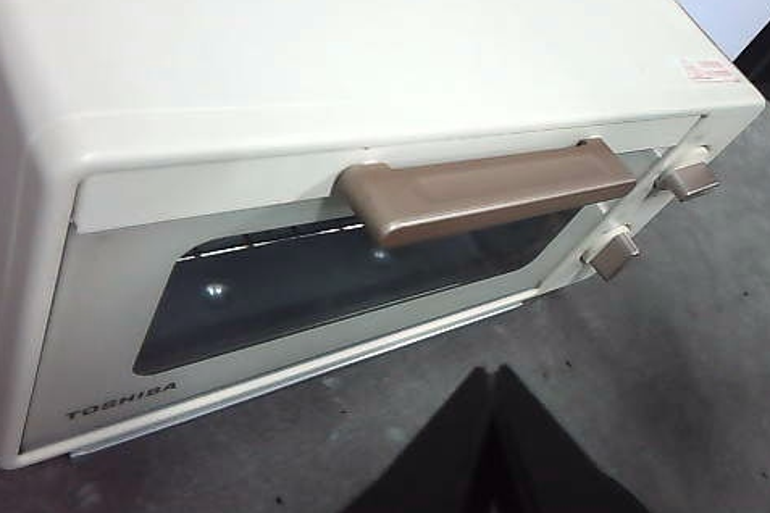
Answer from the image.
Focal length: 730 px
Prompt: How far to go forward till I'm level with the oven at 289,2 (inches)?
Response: Looks like 6 in.

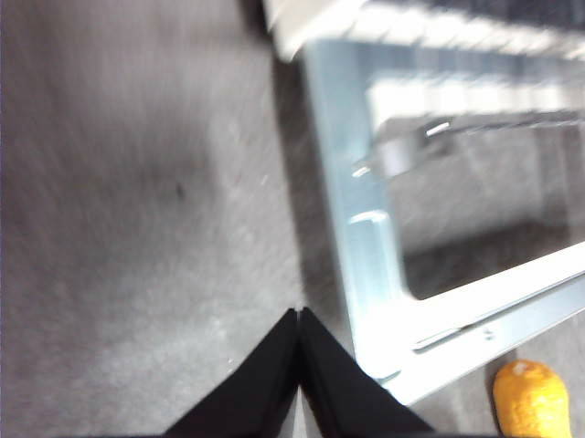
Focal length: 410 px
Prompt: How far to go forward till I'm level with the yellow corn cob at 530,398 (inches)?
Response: Looks like 4 in.

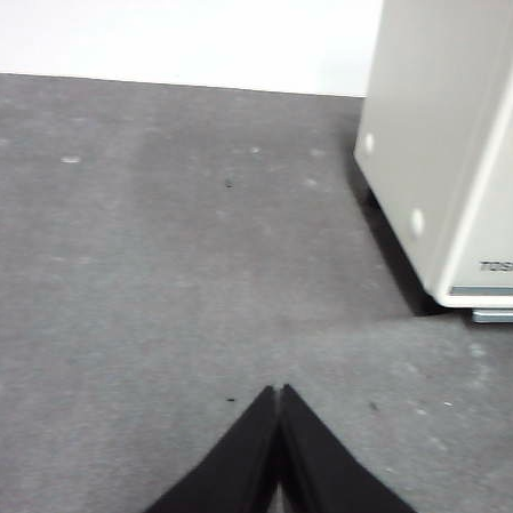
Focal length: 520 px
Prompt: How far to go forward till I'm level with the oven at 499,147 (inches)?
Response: Looks like 6 in.

